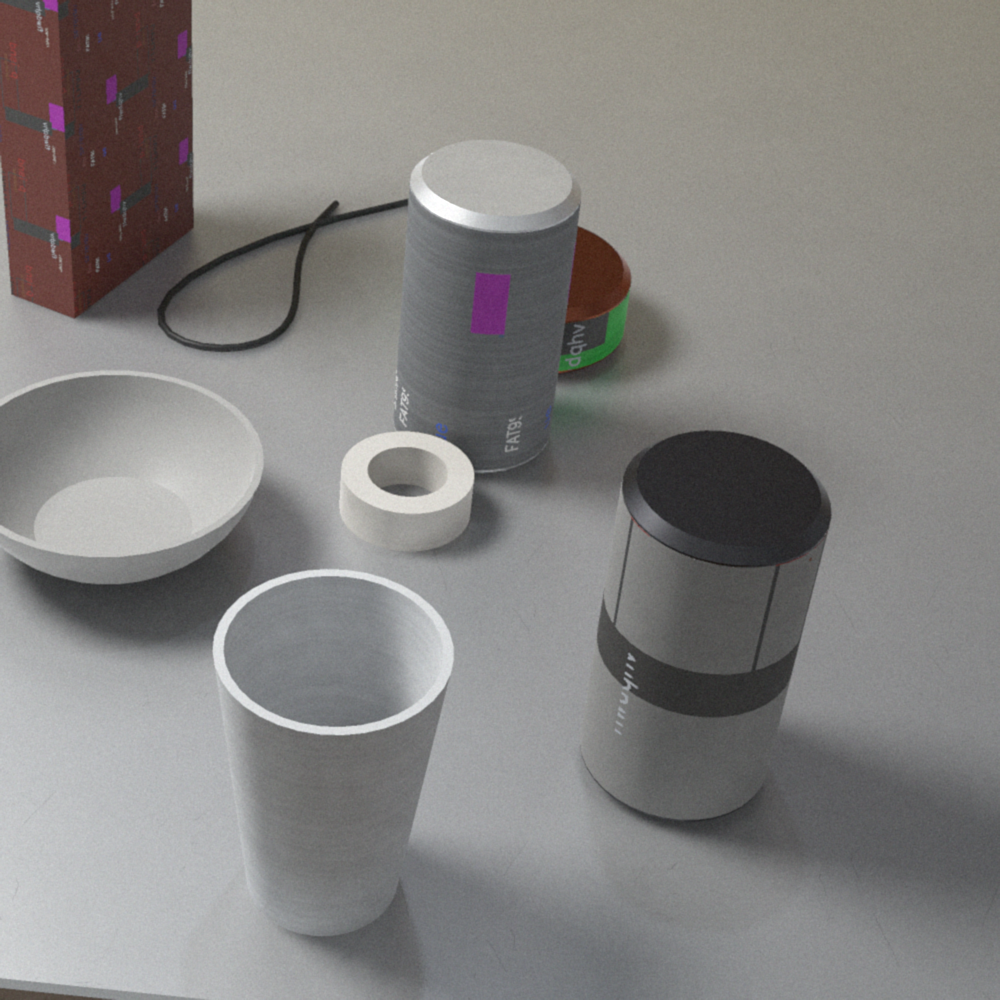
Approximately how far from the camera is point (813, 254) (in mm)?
958

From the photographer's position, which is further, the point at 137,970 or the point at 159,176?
the point at 159,176

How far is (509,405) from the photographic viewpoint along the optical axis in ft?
2.54

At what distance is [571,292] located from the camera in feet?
2.77

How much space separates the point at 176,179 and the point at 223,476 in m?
0.20

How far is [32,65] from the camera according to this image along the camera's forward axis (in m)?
0.79

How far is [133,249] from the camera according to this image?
2.888ft

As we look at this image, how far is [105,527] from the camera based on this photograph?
0.74 meters

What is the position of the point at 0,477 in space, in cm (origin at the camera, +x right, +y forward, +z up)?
(-19.0, 74.0, 0.9)

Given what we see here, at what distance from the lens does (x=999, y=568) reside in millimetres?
780

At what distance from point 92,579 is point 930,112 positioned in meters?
0.60

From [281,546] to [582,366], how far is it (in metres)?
0.18

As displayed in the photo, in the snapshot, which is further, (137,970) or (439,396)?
(439,396)

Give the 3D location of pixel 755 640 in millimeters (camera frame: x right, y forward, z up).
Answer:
(79, 603, -44)

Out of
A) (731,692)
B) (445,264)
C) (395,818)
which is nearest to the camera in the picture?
(395,818)

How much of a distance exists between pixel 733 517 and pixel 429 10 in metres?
0.63

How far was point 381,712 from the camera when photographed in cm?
61.0
